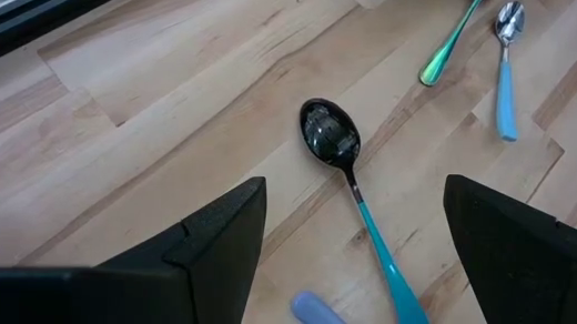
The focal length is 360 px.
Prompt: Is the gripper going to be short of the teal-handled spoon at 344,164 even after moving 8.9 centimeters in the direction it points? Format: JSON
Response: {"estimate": true}

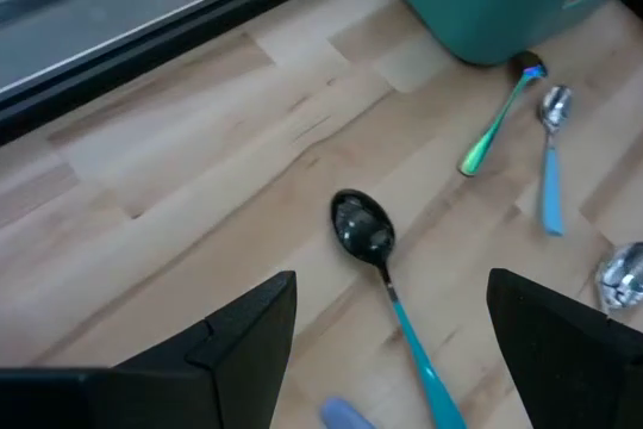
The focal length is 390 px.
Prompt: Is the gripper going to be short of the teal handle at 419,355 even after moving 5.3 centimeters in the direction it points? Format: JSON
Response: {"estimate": true}

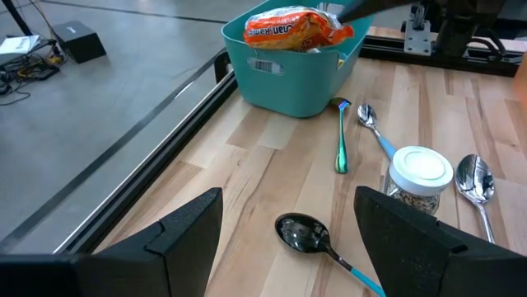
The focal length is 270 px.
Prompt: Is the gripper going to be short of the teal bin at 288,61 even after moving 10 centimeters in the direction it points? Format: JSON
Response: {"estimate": true}

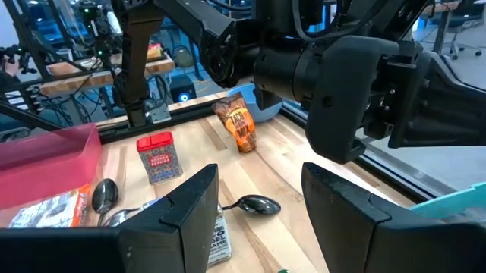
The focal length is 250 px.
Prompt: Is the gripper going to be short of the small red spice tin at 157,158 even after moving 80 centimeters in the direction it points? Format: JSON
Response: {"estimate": false}

